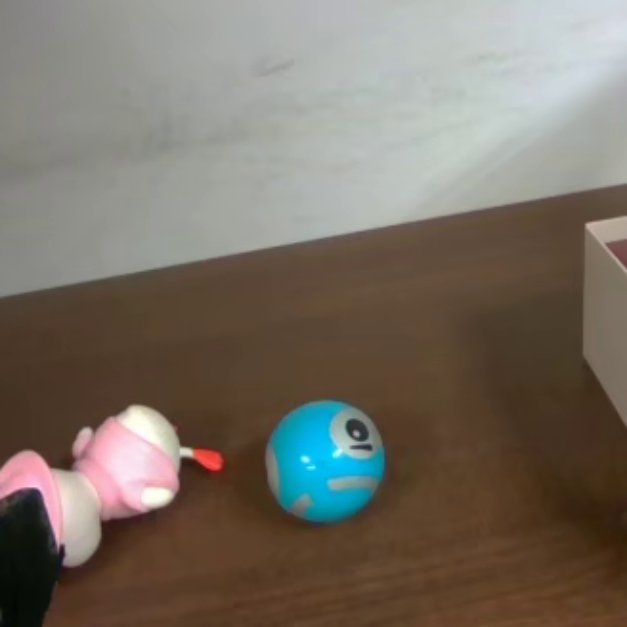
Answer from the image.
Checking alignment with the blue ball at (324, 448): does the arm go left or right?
left
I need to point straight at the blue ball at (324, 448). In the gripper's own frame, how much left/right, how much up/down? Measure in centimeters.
left 1.5 centimeters, down 11.7 centimeters
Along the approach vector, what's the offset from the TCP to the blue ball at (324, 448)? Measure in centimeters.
about 15.8 centimeters
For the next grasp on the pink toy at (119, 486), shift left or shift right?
left
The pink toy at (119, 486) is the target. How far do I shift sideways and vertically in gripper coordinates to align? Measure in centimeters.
left 12.3 centimeters, down 15.5 centimeters
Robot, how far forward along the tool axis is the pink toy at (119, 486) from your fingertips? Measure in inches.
about 6.8 inches
